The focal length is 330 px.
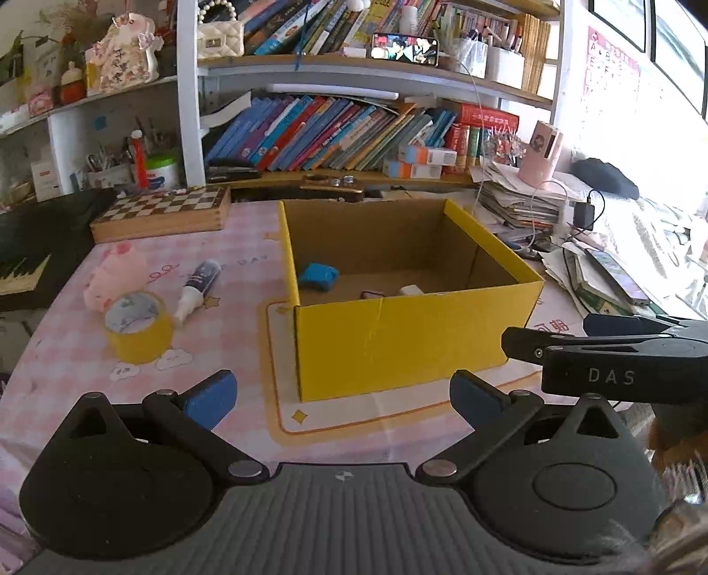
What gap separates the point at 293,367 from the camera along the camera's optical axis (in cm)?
33.7

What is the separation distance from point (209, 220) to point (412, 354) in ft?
1.494

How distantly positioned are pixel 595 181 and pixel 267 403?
4.652 feet

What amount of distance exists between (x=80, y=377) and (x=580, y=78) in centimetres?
172.6

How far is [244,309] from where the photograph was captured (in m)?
0.408

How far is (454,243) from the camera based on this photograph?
0.435m

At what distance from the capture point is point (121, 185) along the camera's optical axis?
2.331ft

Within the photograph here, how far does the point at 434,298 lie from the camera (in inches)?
9.97

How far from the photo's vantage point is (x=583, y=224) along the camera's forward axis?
0.620 m

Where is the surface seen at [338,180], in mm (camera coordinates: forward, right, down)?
(642, -6, -230)

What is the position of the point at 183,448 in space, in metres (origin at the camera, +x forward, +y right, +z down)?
(0.068, -0.038, 0.038)

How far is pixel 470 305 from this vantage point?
26.9cm

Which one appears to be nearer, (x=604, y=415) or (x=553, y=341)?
(x=604, y=415)

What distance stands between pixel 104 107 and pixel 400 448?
1.140 metres

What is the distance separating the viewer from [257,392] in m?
0.307

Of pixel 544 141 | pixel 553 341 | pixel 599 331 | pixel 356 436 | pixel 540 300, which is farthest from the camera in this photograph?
pixel 544 141

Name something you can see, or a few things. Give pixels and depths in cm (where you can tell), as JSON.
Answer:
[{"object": "open-topped yellow cardboard box", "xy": [411, 341], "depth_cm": 27.7}, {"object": "table", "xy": [67, 376], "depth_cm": 28.4}, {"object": "blue eraser-like block", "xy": [318, 275], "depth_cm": 43.2}, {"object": "yellow tape roll", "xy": [137, 327]}]

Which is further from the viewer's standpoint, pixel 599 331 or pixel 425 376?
pixel 425 376
